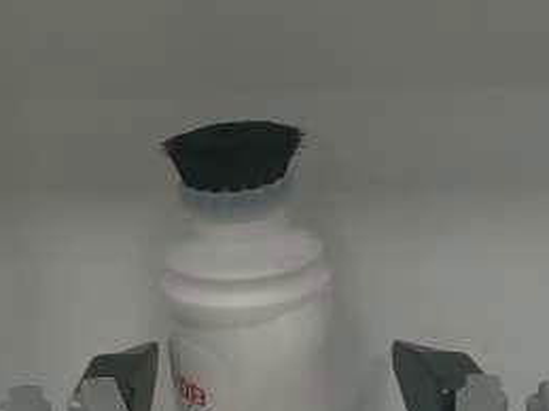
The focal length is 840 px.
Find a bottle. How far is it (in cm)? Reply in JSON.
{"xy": [249, 278], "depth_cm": 18.2}
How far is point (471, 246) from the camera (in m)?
0.223
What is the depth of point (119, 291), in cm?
23.6
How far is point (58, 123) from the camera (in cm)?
22.9
